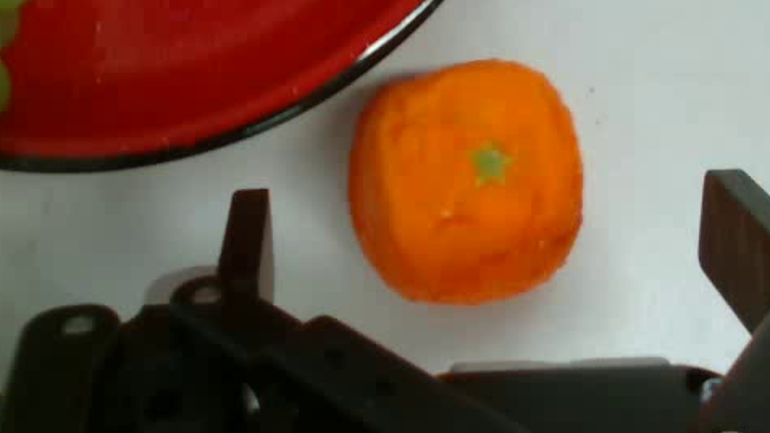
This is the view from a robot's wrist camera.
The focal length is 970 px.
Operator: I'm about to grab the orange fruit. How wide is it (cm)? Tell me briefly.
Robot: 5.4cm wide.
